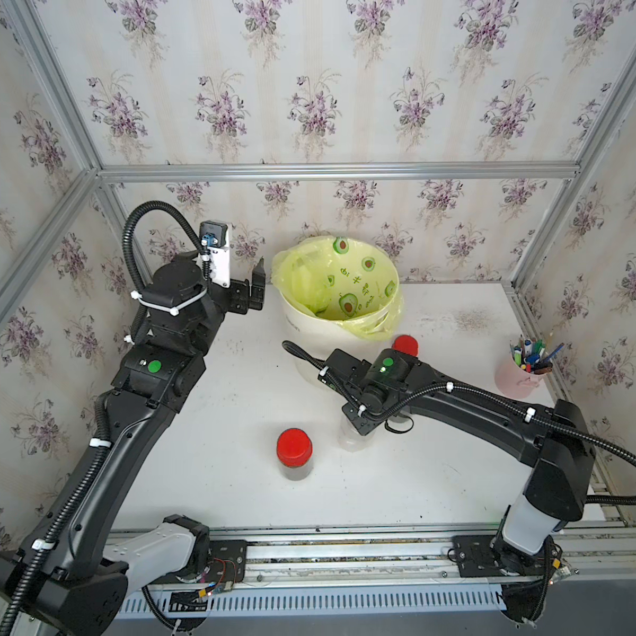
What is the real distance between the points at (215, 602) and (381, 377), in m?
0.539
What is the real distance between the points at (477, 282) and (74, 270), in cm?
114.8
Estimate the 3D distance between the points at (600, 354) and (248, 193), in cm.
97.8
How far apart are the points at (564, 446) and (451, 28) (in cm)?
81.5
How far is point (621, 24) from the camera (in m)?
0.761
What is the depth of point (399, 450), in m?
0.893
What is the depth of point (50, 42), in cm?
76.1
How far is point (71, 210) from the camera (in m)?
0.824
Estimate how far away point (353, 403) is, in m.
0.594
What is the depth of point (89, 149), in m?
0.899
